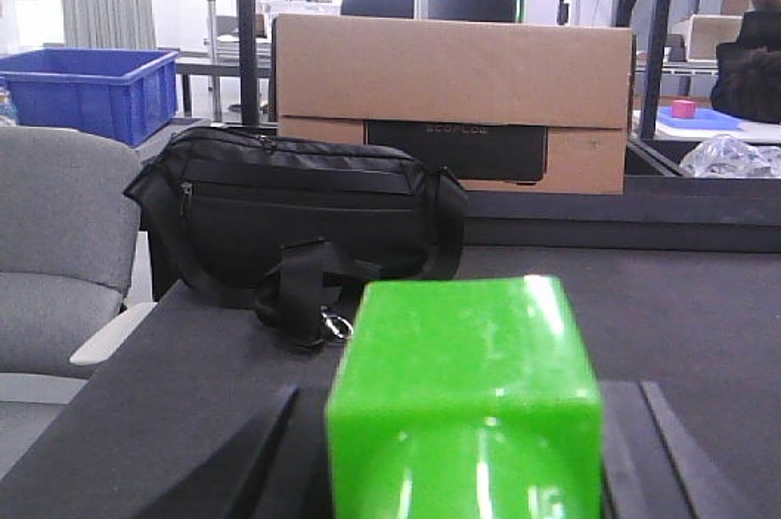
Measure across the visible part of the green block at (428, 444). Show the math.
Physical size ≈ 3.1 cm
Endpoints: (330, 446), (600, 442)
Size in the image = √((600 - 330)² + (446 - 442)²) = 270 px
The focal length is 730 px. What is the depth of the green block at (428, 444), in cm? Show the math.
Depth = focal length · physical size / size in the image = 730 · 3.1 / 270 = 8.4 cm
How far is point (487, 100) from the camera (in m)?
0.916
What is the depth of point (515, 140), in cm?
93.3
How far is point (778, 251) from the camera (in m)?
0.968
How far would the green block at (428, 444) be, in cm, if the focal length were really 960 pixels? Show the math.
Depth = focal length · physical size / size in the image = 960 · 3.1 / 270 = 11.0 cm
